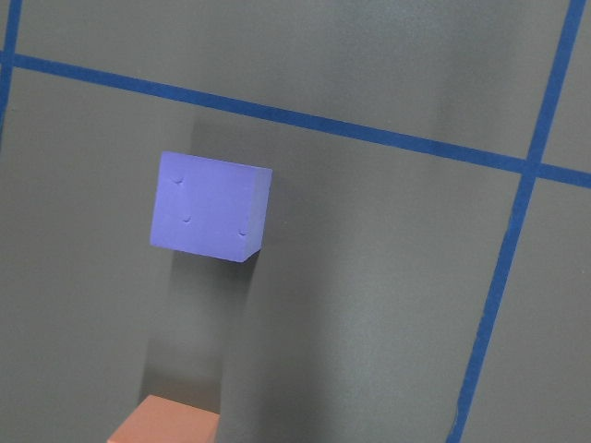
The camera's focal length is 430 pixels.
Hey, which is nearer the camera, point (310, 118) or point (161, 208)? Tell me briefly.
Looks like point (161, 208).
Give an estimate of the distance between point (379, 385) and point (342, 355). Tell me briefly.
Around 3.6 cm, point to point.
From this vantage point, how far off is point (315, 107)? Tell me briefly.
31.0 cm from the camera.
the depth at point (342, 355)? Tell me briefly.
Roughly 32.6 cm from the viewpoint.
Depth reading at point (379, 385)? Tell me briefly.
I'd say 32.5 cm.
